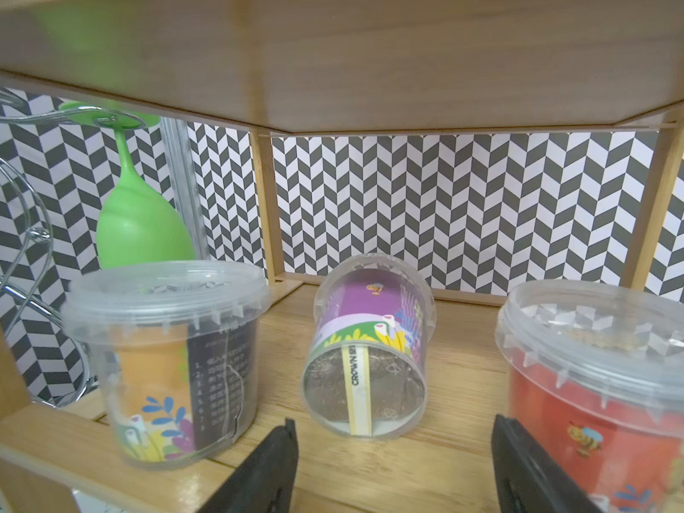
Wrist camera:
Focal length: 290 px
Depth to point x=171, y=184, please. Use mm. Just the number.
626
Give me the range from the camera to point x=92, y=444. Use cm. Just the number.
13.2
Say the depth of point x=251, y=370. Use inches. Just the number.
5.2
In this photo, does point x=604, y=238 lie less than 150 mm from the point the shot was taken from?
no
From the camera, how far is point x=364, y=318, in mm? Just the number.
119
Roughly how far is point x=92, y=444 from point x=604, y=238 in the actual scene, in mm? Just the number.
534
